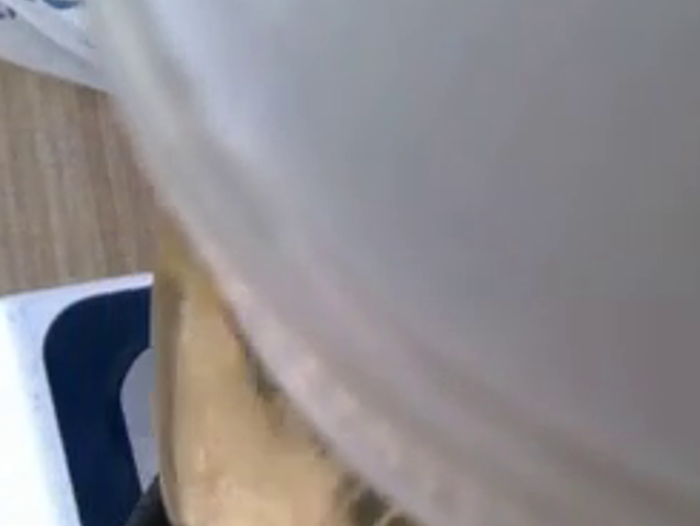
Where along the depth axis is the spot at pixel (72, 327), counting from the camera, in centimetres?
17.8 cm.

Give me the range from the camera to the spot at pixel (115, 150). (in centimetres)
I'd say 26.1 cm.

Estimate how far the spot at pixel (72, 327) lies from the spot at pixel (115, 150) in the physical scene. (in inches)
I get 3.7 in.

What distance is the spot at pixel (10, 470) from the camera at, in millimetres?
It's about 174 mm away.

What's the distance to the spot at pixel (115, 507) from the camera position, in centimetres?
It's roughly 16.7 cm from the lens.

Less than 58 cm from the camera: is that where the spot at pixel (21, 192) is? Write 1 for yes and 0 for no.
1

